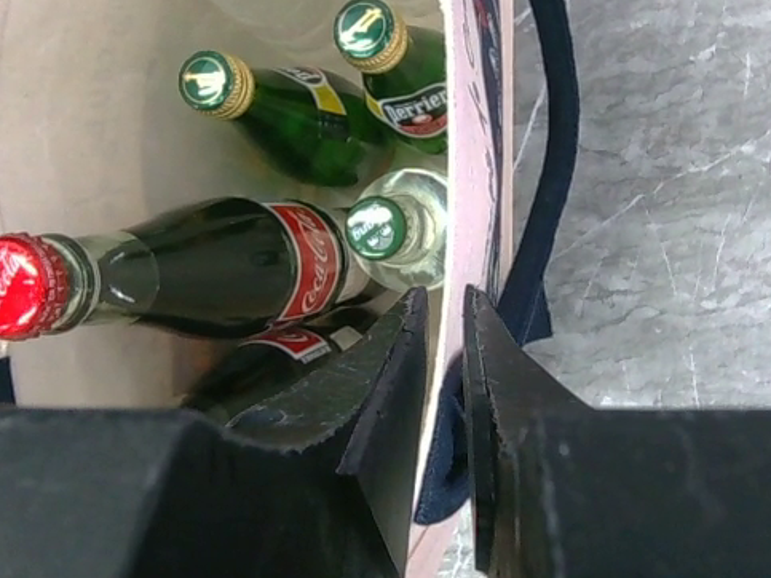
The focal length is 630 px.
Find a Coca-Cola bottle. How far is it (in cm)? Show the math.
Position in the image: (224, 269)
Endpoints: (153, 219), (172, 331)
Size in the image = sqrt((172 - 153)^2 + (331 - 219)^2) = 114 px
Actual size ≈ 4.0 cm
Depth = focal length * actual size / size in the image = 630 * 4.0 / 114 = 22.1 cm
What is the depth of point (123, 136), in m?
0.275
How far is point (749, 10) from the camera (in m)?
0.398
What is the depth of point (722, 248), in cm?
39.9
